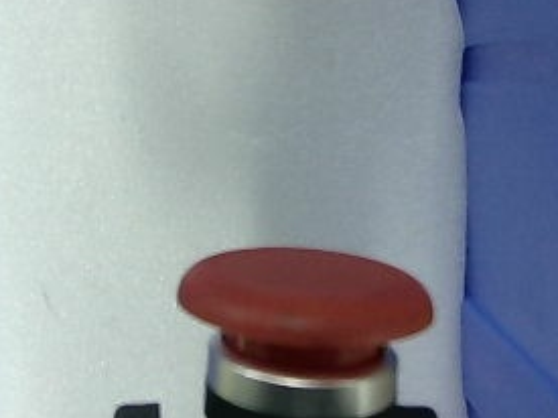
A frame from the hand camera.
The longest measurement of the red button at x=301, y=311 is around 3.4 centimeters.
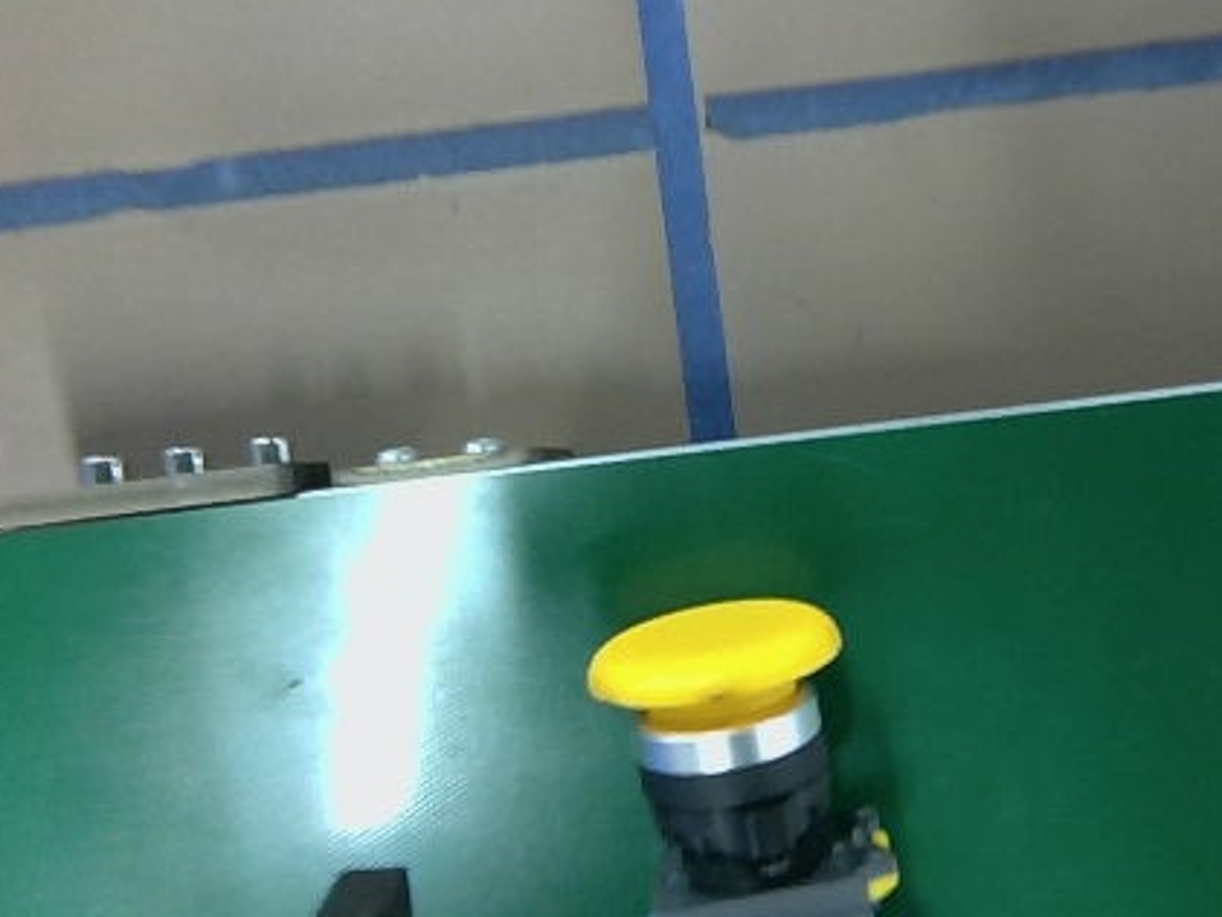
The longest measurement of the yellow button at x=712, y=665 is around 4.1 centimeters.
